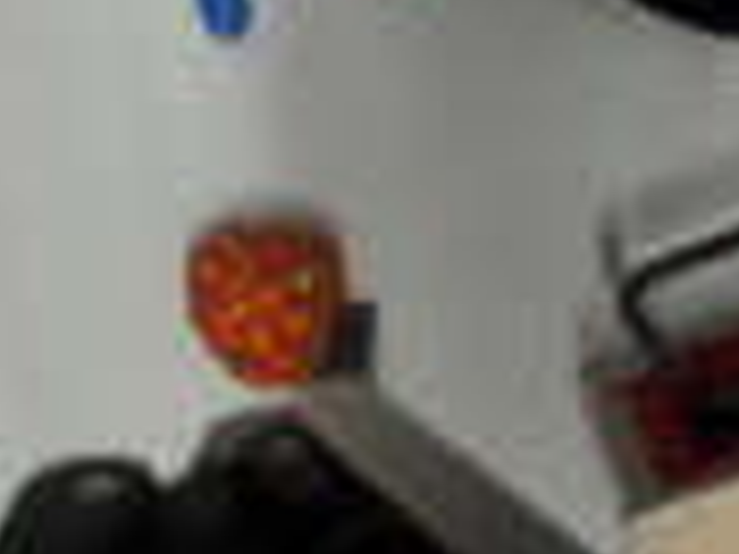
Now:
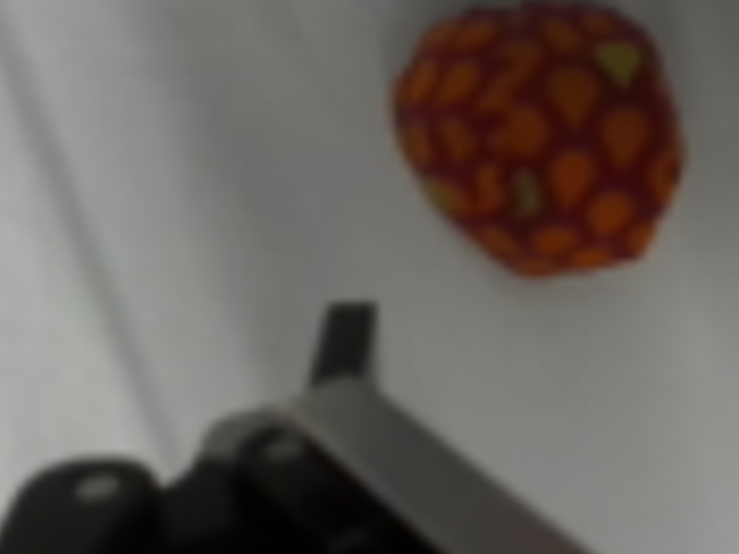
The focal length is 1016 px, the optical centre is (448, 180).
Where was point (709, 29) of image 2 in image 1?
[391, 250]
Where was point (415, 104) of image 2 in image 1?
[190, 279]
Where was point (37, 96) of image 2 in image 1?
out of view
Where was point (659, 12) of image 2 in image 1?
[361, 235]
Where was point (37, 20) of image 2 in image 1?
out of view
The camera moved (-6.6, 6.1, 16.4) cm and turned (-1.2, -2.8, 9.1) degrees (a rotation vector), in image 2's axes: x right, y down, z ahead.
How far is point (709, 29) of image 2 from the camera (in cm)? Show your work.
In image 1: (391, 250)
Lens distortion: small
Without the rotation = (391, 250) rotated by (1.2, 2.8, -9.1) degrees = (451, 233)
Parallax in x = 451 − 709 = -258 px
Pixels from centre = 451 − 448 = 3 px
Depth = (focal length × move right − pixels from centre × move ahead) / parallax = (1016 × (-6.6) − 3 × 16.4) / (-258) = (-6705.6 − 49.2) / (-258) = -6754.8 / (-258) = 26.2 cm
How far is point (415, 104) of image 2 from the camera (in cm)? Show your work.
In image 1: (190, 279)
Lens distortion: small
Without the rotation = (190, 279) rotated by (1.2, 2.8, -9.1) degrees = (259, 292)
Parallax in y = 292 − 104 = 188 px
Pixels from centre = 292 − 180 = 112 px
Depth = (focal length × move down − pixels from centre × move ahead) / parallax = (1016 × 6.1 − 112 × 16.4) / 188 = (6197.6 − 1836.8) / 188 = 4360.8 / 188 = 23.2 cm
